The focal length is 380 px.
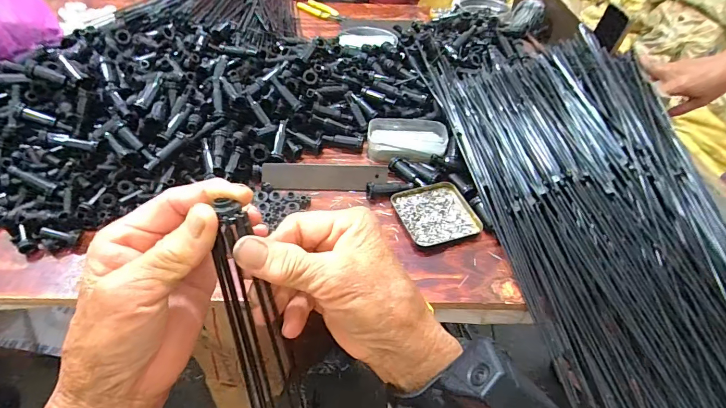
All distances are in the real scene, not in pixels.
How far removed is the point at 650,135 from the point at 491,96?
206mm

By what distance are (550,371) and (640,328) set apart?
99 millimetres

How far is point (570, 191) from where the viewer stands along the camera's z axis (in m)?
0.471

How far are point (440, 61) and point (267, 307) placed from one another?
546 mm

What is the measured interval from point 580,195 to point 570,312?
144 mm

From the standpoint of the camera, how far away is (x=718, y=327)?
36.0cm

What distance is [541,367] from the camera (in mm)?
407

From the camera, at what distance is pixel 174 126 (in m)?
0.521

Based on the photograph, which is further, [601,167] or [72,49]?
[72,49]

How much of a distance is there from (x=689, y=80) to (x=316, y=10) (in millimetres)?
785

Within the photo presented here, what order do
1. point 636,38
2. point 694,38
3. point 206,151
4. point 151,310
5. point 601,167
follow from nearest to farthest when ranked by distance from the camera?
point 151,310
point 601,167
point 206,151
point 694,38
point 636,38

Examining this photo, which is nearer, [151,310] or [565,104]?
[151,310]

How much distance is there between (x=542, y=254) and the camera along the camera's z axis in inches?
17.79

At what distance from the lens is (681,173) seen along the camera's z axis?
456mm

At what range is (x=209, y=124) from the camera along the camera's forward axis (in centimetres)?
55.4

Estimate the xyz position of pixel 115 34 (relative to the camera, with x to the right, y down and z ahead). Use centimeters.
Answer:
(-44.0, -30.1, 68.1)

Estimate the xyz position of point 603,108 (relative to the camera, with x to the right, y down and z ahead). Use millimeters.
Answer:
(324, -129, 517)

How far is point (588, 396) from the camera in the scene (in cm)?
37.3

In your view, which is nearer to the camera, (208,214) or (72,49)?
(208,214)

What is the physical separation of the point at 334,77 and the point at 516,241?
0.394 metres

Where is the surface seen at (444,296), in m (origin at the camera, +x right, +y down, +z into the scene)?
(0.092, 0.105, 0.434)

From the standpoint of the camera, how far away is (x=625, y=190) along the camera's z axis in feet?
1.480

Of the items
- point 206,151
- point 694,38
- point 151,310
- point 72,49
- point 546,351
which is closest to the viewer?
point 151,310
